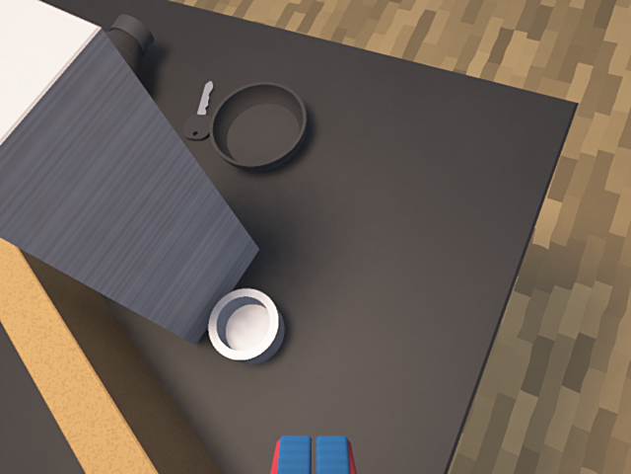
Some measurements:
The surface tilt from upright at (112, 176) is 0 degrees.
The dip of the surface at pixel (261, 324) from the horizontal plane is 0 degrees.
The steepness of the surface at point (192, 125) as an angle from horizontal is 0 degrees.
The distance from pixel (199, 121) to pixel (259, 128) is 0.05 m.
